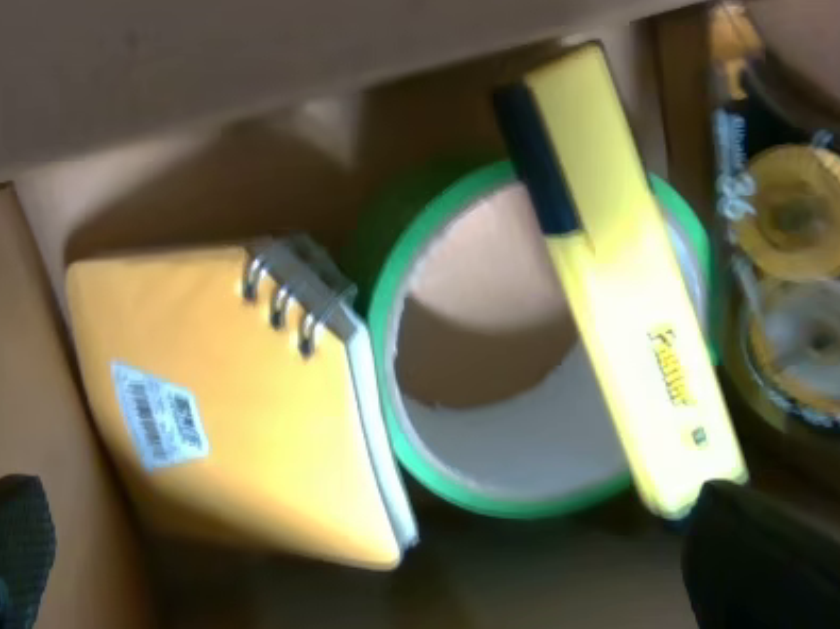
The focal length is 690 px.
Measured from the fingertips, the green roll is 88 millimeters away.
